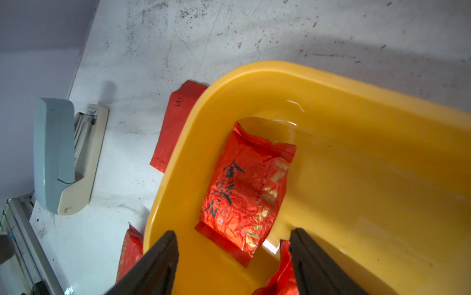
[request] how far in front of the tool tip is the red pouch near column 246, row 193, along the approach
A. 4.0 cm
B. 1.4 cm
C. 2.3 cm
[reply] A. 4.0 cm
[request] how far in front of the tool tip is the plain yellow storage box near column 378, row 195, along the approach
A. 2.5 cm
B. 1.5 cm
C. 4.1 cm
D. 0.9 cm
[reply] A. 2.5 cm
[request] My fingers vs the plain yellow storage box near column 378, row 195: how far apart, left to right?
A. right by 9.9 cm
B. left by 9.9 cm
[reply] A. right by 9.9 cm
